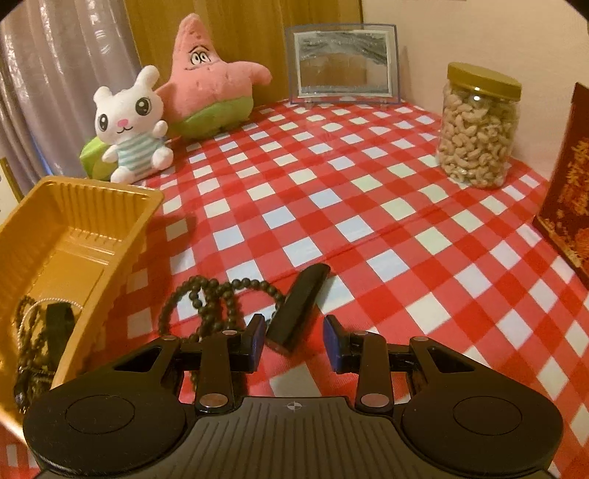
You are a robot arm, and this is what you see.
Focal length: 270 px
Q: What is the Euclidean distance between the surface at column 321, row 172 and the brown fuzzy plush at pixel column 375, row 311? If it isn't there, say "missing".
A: missing
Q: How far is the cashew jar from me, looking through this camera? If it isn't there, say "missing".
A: 22.6 centimetres
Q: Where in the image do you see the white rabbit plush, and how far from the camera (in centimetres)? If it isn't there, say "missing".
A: column 129, row 125, 32.7 centimetres
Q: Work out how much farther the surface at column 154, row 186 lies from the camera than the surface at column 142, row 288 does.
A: 13.1 centimetres
